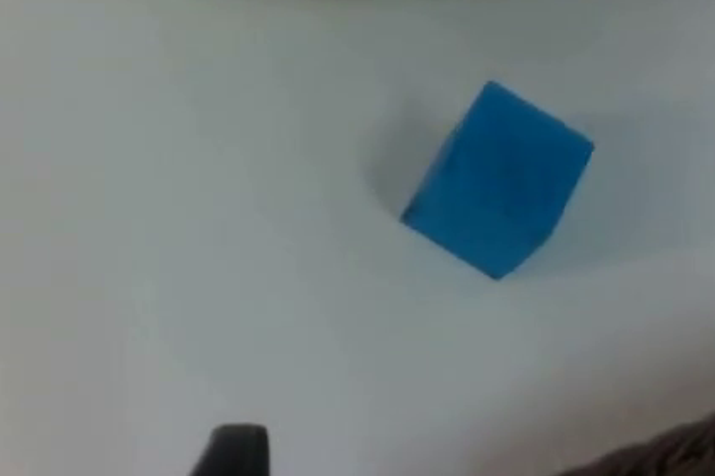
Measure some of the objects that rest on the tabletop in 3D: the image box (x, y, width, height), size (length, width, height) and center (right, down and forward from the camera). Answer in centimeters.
1. blue cube: [402, 83, 191, 196]; [5.3, 5.1, 4.9]; [5.4, -2.0, 42.6] cm

